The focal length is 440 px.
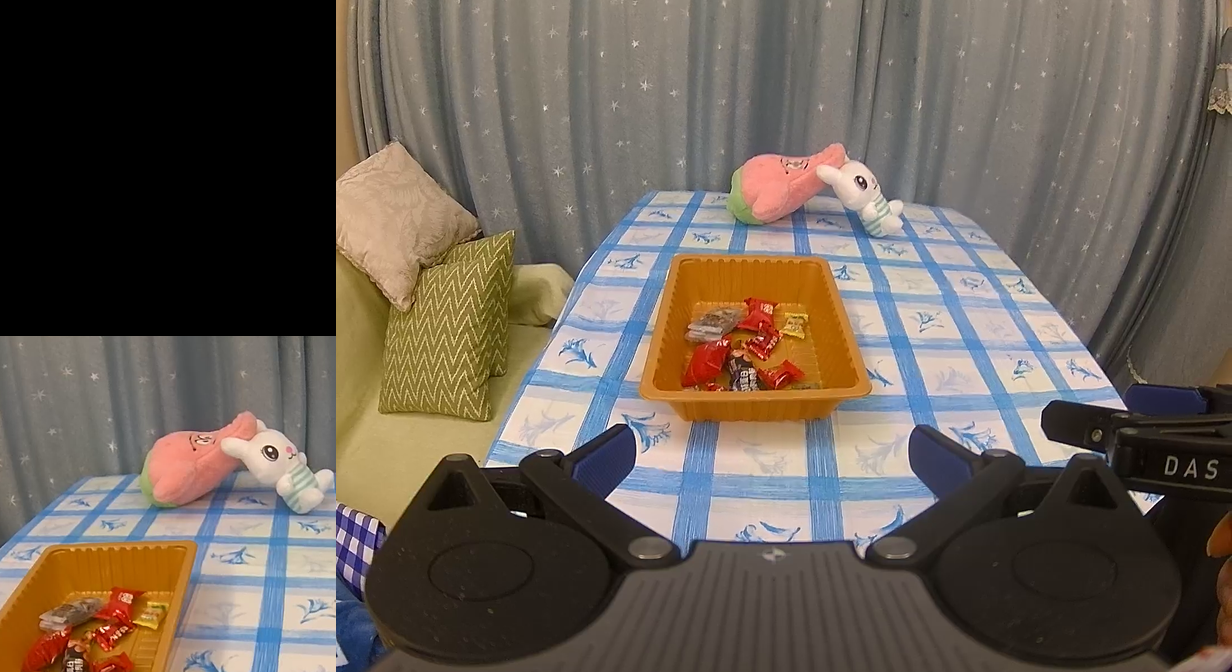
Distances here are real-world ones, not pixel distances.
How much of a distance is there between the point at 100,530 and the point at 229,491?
0.899 feet

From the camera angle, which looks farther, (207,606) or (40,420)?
(40,420)

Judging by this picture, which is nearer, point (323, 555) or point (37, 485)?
point (323, 555)

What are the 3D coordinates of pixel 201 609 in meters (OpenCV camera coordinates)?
(0.042, 0.133, 0.559)

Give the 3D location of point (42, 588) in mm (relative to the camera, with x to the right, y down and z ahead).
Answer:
(-167, 107, 574)

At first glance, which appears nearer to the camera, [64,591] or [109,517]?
[64,591]

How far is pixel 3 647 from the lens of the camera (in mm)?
469

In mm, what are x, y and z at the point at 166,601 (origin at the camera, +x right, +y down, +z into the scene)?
(-2, 127, 583)

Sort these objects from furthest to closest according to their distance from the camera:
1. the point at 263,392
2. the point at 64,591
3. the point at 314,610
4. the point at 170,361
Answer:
1. the point at 170,361
2. the point at 263,392
3. the point at 64,591
4. the point at 314,610

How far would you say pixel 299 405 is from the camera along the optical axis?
3.129ft

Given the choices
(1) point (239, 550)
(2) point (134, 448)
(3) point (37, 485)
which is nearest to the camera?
(1) point (239, 550)

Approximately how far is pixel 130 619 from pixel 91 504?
425 mm

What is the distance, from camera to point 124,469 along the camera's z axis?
1126 millimetres

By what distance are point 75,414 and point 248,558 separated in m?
0.644

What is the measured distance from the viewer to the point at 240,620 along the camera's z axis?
0.528 metres

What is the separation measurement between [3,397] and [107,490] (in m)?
0.413

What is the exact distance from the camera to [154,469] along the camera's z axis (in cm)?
82.0

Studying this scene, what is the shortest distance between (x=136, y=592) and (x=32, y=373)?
2.425 feet

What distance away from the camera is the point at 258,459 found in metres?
0.744

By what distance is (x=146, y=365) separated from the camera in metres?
1.015

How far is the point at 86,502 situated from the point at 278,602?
0.524 metres

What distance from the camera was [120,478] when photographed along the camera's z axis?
3.527ft

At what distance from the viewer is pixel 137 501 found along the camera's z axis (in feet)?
2.998
